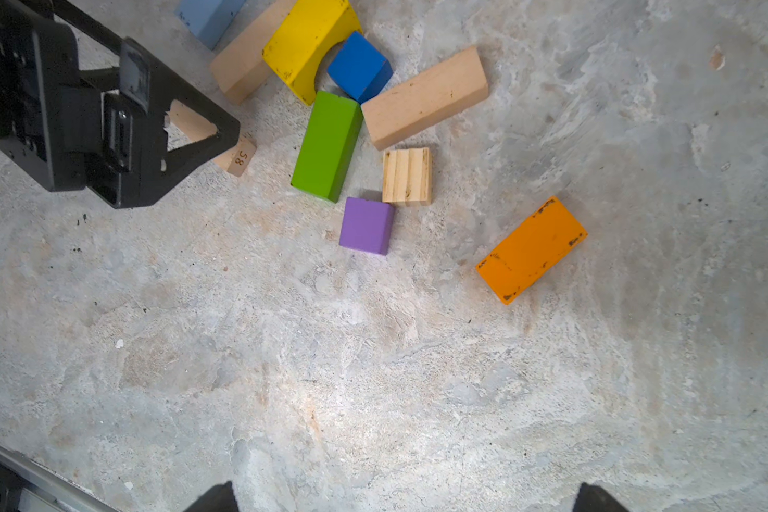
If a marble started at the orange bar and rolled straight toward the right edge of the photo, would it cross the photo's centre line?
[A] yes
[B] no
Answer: B
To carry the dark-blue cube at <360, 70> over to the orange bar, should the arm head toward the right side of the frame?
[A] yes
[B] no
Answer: A
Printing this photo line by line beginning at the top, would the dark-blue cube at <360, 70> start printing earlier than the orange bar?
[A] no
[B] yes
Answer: B
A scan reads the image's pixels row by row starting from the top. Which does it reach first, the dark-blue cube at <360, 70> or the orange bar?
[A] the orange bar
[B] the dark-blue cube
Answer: B
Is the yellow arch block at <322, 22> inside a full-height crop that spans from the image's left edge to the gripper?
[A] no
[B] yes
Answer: B
